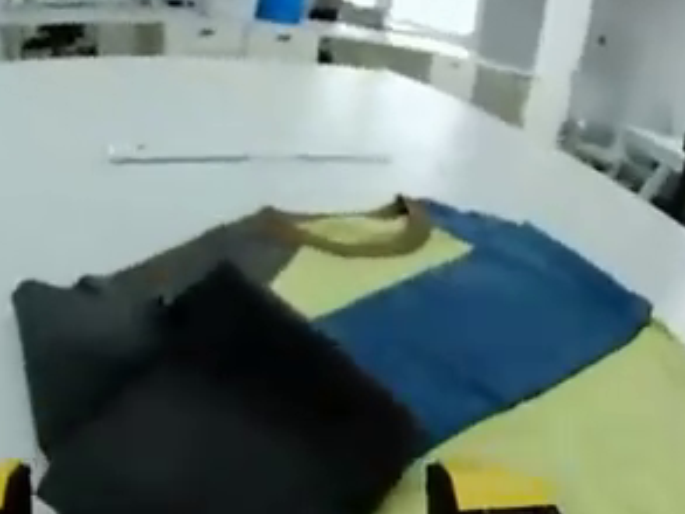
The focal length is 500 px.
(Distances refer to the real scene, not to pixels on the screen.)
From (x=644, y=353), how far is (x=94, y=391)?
32.8 cm

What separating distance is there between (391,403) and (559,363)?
13.3cm

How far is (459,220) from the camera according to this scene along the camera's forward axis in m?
0.391

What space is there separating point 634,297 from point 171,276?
1.063 ft

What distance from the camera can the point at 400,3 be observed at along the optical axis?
5603 millimetres

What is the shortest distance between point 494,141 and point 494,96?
11.874 ft

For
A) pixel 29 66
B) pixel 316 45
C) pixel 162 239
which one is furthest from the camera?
pixel 316 45

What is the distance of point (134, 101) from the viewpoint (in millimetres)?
560

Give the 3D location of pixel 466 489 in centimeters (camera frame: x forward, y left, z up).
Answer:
(9.3, -2.8, -4.7)

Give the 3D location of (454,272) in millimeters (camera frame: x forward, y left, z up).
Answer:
(320, -74, -10)

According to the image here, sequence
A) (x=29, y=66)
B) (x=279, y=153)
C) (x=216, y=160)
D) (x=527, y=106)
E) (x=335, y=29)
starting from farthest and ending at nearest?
(x=527, y=106), (x=335, y=29), (x=29, y=66), (x=279, y=153), (x=216, y=160)

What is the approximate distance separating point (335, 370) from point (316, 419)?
18mm

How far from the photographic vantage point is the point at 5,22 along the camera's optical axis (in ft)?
5.213

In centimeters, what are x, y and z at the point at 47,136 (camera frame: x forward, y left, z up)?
(41.1, 28.0, 12.1)

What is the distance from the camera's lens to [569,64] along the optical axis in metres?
3.993

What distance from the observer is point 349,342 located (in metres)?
0.233

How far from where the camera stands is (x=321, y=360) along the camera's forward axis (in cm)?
17.1

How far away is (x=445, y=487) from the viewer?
0.319 feet

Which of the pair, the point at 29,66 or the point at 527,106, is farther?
the point at 527,106

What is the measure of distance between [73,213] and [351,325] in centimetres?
19.7

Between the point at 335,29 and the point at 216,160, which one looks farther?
the point at 335,29

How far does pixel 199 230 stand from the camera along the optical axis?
30.8 centimetres

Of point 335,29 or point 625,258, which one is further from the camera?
point 335,29
